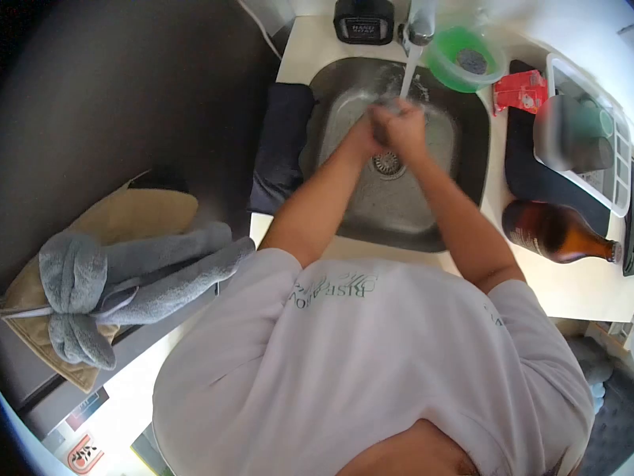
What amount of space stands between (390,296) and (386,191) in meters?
0.473

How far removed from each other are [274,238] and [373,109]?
25.4 cm

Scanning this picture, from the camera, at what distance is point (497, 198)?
1.216ft

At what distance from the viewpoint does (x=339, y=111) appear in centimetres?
59.8

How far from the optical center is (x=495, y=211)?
376 millimetres

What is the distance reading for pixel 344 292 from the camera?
0.681 ft

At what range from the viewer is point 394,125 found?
324 millimetres

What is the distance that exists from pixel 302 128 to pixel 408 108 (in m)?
0.227

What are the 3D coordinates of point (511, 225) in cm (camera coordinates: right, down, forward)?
(35.1, -2.8, 34.0)

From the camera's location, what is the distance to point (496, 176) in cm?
36.5

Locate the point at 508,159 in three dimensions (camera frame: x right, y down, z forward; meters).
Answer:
(0.368, -0.161, 0.349)

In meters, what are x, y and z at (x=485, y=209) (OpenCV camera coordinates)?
(0.322, -0.059, 0.386)

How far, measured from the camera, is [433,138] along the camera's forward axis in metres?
0.596

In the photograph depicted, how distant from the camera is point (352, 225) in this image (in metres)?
0.640

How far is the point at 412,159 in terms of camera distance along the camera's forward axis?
329 mm

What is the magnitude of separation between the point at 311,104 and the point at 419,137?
0.849 feet

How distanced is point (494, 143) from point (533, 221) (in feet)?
0.591
